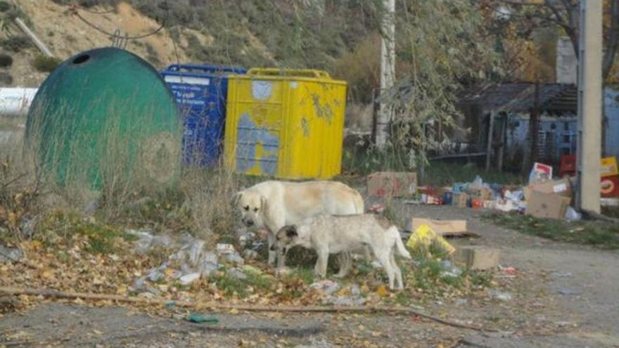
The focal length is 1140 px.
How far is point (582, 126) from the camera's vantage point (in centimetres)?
1842

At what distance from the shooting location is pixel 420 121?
8055mm

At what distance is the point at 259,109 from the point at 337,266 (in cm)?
1104

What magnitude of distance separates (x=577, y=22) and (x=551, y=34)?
14.2 meters

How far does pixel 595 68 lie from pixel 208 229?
8.65 meters

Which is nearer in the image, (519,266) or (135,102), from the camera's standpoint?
(519,266)

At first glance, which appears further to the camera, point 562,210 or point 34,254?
point 562,210

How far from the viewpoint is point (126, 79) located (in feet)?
52.1

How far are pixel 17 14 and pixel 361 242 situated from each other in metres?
4.07

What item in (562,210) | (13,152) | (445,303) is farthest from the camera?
(562,210)

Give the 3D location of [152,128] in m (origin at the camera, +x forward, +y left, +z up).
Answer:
(15.02, 2.06, 0.60)

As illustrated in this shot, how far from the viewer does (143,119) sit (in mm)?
14930

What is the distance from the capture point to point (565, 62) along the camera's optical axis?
35.0 m

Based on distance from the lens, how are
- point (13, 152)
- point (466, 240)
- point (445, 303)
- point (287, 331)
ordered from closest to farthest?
1. point (287, 331)
2. point (445, 303)
3. point (13, 152)
4. point (466, 240)

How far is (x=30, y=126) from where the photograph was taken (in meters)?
13.8

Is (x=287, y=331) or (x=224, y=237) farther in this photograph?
(x=224, y=237)

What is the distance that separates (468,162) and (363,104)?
619 cm

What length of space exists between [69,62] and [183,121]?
182 cm

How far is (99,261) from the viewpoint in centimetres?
1100

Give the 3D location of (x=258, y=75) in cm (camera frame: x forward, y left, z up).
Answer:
(2089, 93, 180)

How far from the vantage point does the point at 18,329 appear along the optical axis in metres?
8.66

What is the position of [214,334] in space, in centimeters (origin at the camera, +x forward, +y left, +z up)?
(882, 74, -124)

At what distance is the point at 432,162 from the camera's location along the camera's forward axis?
1083 inches
